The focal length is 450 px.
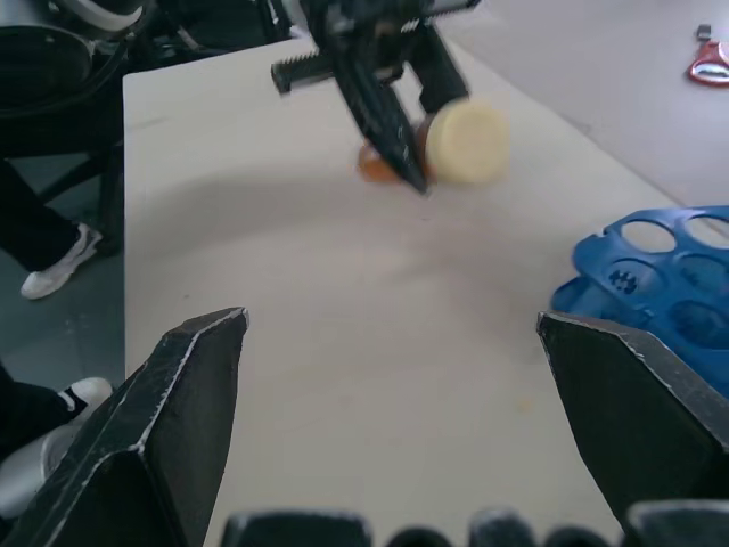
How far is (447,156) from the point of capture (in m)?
0.199

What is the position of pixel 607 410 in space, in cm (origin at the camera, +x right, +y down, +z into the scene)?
(4.3, 2.4, 7.7)

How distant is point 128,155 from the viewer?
1.357ft

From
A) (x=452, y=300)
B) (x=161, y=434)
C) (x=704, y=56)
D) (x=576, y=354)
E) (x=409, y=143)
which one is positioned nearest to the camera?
(x=161, y=434)

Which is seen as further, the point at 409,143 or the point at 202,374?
the point at 409,143

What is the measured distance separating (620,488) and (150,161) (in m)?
0.427

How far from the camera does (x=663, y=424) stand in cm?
6.5

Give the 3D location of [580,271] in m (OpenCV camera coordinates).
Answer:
(0.114, -0.001, 0.230)

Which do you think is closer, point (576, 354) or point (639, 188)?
point (576, 354)

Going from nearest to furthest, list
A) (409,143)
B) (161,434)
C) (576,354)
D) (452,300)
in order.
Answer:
(161,434) < (576,354) < (409,143) < (452,300)

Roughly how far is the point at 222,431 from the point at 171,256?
0.266 m

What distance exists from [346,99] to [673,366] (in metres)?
0.193

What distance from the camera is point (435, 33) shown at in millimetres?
239

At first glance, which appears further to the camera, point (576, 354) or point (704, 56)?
point (704, 56)

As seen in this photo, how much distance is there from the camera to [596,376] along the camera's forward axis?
8.1 cm

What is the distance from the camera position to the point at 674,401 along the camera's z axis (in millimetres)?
63

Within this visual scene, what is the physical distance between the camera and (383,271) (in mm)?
294

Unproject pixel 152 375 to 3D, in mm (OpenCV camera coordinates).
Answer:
(-31, 15, 67)

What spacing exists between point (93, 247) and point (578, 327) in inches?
57.66

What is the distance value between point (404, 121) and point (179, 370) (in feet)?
0.590

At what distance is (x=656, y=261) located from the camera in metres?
0.228

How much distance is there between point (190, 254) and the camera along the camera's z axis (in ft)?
1.046
